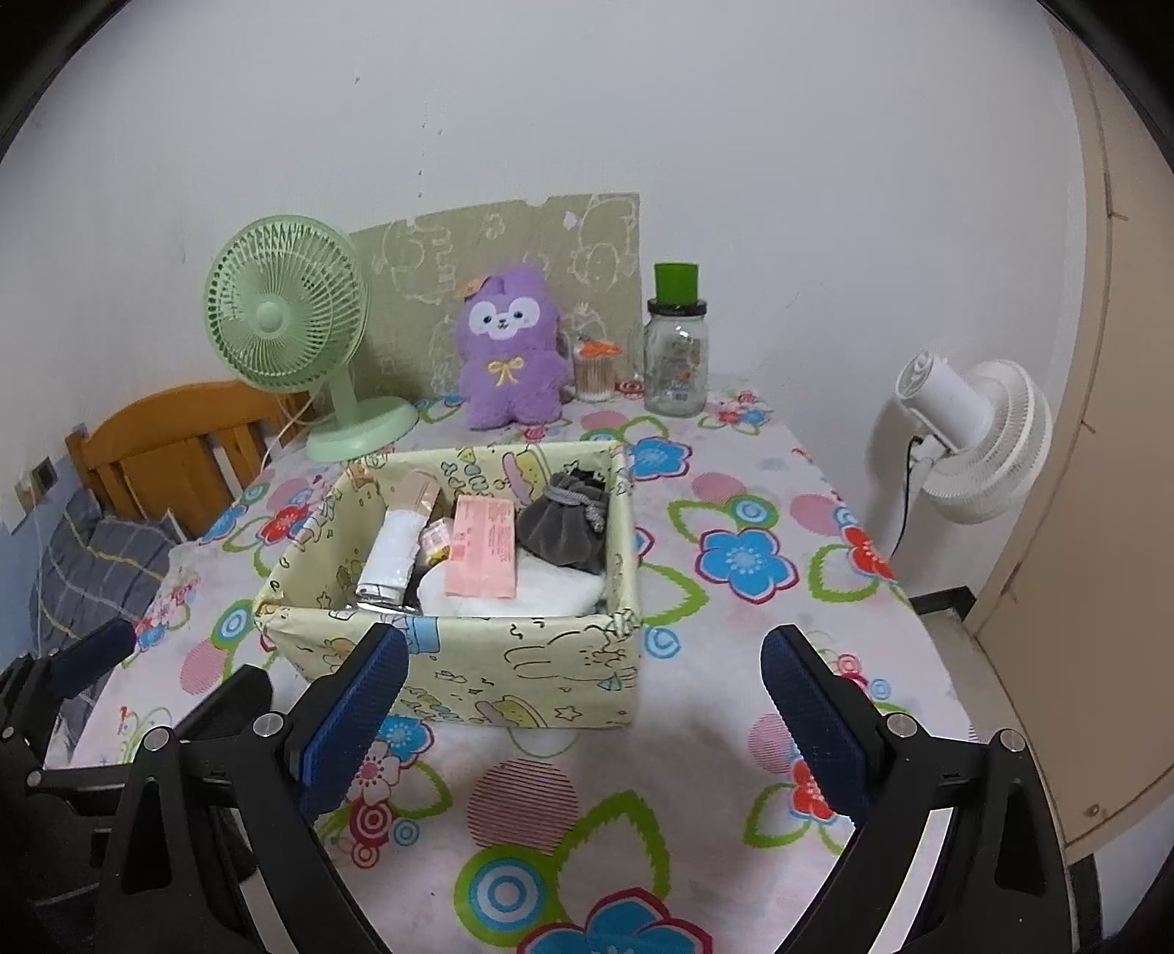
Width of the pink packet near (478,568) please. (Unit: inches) The span of the pink packet near (478,568) from edge to edge is 1.5 inches.
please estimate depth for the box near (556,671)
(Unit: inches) Relative to the camera, the box near (556,671) sits at a depth of 7.4 inches.
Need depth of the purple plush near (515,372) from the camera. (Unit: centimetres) The purple plush near (515,372) appears at a camera distance of 51.9 centimetres.
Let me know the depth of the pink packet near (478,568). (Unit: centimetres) In this image, the depth of the pink packet near (478,568) is roughly 24.6 centimetres.
